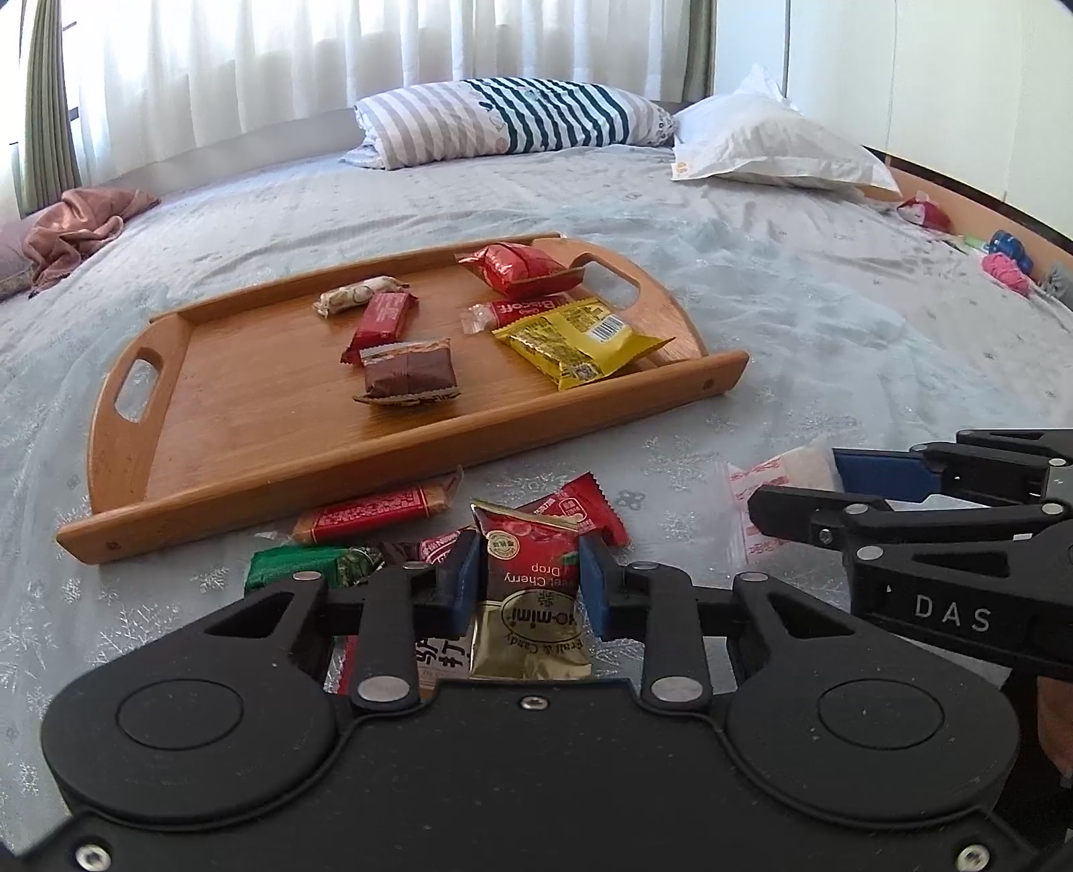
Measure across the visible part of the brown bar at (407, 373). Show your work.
True size ≈ 4.6 cm
Opposite edges: (364, 376), (453, 370)
Apparent size = √((453 − 364)² + (376 − 370)²) = 89 px
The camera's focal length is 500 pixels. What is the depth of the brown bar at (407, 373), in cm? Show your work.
Distance from the camera = focal length × true size / apparent size = 500 × 4.6 / 89 = 25.8 cm
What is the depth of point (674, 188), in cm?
79.2
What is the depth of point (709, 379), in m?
0.260
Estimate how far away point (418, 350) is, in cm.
27.0
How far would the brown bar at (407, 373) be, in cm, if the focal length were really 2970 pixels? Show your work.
Distance from the camera = focal length × true size / apparent size = 2970 × 4.6 / 89 = 153.5 cm
